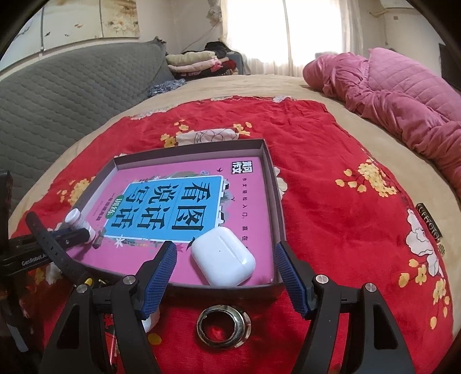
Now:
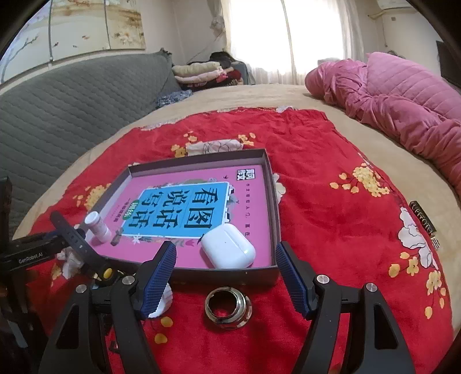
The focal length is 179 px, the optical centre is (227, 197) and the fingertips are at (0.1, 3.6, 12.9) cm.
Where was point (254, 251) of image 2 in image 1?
[254, 261]
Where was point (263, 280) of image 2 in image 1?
[264, 295]
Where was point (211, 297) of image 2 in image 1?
[204, 319]
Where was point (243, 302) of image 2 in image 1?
[242, 321]
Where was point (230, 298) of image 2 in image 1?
[225, 320]
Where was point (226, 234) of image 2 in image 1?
[221, 239]
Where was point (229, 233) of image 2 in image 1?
[223, 239]
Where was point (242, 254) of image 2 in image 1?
[240, 265]
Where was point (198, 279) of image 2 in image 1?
[190, 291]
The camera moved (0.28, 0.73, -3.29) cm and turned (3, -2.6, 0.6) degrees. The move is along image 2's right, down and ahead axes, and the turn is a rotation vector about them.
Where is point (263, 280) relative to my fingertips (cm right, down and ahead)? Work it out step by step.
Match in image 1: (264, 295)
Lens distortion: too large to triangulate
Depth ≈ 15.2 cm
Right of the camera ≈ 3.4 cm
Down from the camera ≈ 7.8 cm
Offset = (right, down, depth) - fingertips = (3.4, 7.8, 15.2) - (0.1, 3.6, 12.9) = (3.3, 4.2, 2.3) cm
Between the fingers? no
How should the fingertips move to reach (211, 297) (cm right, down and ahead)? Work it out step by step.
Match in image 1: (204, 319)
Lens distortion: too large to triangulate
Depth ≈ 13.4 cm
Right of the camera ≈ -1.3 cm
Down from the camera ≈ 8.6 cm
Offset = (right, down, depth) - fingertips = (-1.3, 8.6, 13.4) - (0.1, 3.6, 12.9) = (-1.4, 5.0, 0.5) cm
Between the fingers? no
